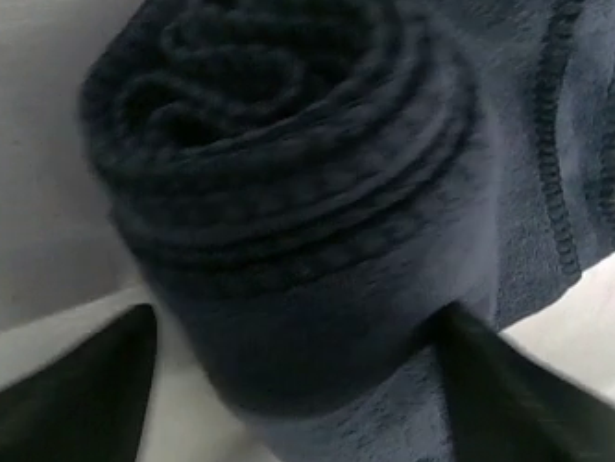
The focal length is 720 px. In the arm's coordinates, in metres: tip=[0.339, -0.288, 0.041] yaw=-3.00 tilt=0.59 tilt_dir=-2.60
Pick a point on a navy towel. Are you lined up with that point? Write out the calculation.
Navy towel: at (290, 167)
Going straight down, the gripper lands at: (299, 309)
Offset right in the image: about -0.009 m
Offset up in the image: about 0.048 m
Image right, in the arm's axes = (cos(yaw), sin(yaw)) = (cos(-3.00), sin(-3.00)) = (-0.990, -0.141)
Image up, in the arm's axes = (-sin(yaw), cos(yaw)) = (0.141, -0.990)
Move = offset right * image right + offset up * image up = -0.009 * (-0.990, -0.141) + 0.048 * (0.141, -0.990) = (0.016, -0.046) m
New position = tip + move = (0.339, -0.288) + (0.016, -0.046) = (0.355, -0.334) m
Distance to move = sqrt(0.016^2 + (-0.046)^2) = 0.049 m
Lined up (within 0.02 m)? 0.049 >= 0.02, so no
